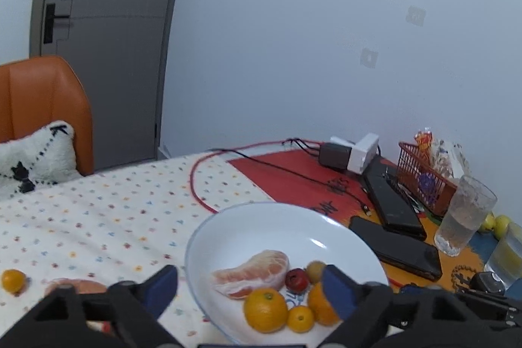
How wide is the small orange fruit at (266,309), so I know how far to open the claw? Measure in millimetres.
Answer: It measures about 37 millimetres.
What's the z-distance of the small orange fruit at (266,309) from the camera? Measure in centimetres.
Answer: 21.8 centimetres, roughly.
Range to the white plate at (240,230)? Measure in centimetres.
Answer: The white plate at (240,230) sits about 31.7 centimetres away.
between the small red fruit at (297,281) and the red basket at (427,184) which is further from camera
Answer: The red basket lies farther out.
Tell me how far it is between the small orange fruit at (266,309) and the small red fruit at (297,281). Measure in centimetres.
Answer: That's roughly 5.8 centimetres.
